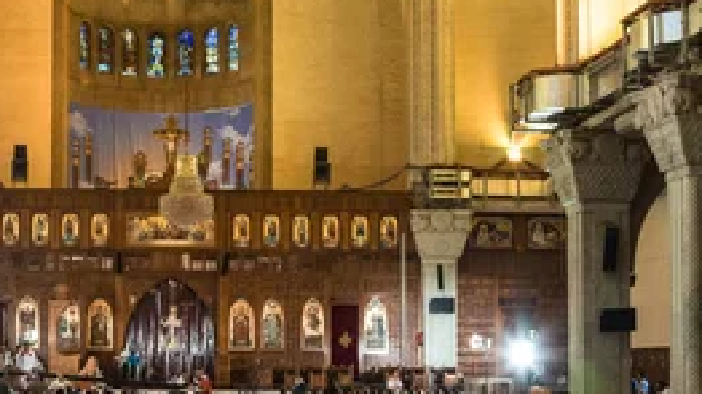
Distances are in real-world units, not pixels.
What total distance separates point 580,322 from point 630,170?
9.24 ft

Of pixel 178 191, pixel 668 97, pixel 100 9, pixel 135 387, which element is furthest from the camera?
pixel 100 9

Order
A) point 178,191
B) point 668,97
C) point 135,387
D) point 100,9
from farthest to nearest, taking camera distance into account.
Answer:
point 100,9 > point 135,387 > point 178,191 > point 668,97

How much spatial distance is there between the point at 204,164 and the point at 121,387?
28.0 ft

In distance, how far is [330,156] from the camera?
45.7 meters

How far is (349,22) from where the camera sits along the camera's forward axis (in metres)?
46.3

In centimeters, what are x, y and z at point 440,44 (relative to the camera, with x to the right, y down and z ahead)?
(215, -368, 4216)

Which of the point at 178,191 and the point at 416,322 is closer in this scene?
the point at 178,191

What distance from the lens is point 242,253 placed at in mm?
42729

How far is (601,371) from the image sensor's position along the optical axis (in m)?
30.8

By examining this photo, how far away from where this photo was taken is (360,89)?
46077mm

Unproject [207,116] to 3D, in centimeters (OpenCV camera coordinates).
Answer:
(-406, -228, 4909)

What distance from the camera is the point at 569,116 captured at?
30608 millimetres

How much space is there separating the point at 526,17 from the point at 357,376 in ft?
31.2

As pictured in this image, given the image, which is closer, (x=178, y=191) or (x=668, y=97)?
(x=668, y=97)

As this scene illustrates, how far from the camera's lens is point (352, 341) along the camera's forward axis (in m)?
43.0

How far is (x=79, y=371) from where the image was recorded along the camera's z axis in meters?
41.5

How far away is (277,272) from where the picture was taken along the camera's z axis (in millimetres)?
42841

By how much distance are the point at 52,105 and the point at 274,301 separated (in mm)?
7968

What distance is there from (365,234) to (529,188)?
4.13 meters

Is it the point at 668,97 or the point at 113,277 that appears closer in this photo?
the point at 668,97

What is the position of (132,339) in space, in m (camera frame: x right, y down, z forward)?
(-5.66, 3.69, 44.84)

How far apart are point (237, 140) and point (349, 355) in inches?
325
